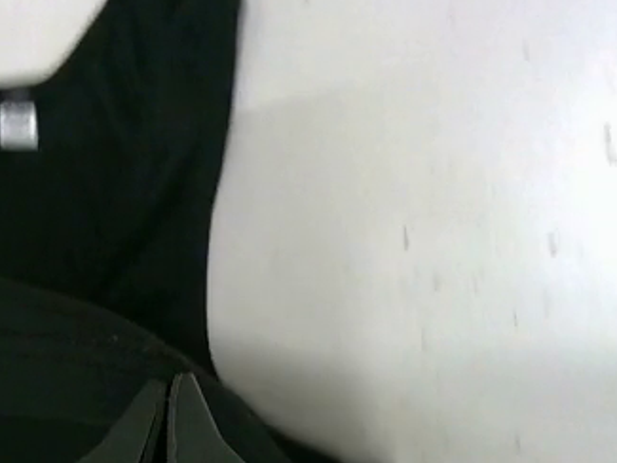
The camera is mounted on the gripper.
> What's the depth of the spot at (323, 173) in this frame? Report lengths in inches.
12.5 in
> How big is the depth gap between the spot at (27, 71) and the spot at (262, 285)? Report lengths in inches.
2.4 in
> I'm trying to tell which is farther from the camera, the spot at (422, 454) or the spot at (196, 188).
the spot at (196, 188)
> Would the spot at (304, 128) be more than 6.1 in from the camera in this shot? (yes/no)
yes
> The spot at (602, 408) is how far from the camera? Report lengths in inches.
10.7 in
